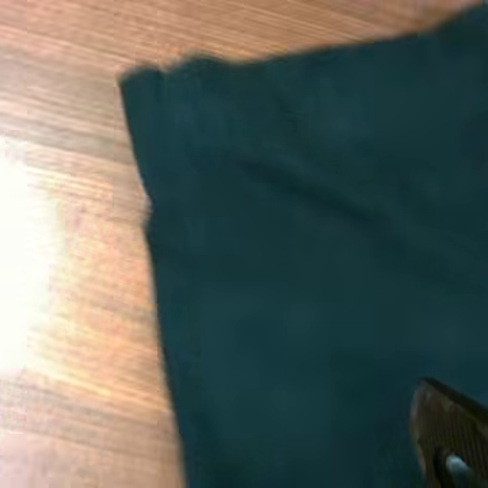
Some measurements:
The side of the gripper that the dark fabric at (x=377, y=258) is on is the right.
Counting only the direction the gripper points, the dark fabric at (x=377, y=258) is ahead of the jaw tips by 17 cm.
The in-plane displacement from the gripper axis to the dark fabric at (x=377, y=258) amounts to 11 cm right and 5 cm down.
